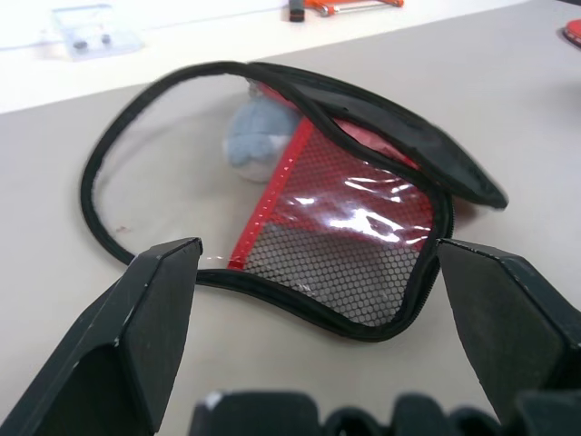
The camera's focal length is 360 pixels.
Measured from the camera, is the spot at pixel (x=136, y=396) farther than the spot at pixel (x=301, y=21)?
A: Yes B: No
B
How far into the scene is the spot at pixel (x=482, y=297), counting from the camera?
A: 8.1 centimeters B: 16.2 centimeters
A
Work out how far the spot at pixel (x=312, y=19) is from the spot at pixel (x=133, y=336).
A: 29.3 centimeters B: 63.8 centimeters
B
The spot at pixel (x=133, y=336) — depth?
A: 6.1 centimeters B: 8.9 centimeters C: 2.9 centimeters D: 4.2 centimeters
A
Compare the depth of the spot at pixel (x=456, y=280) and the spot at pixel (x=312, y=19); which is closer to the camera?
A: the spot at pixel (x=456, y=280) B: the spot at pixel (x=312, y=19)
A
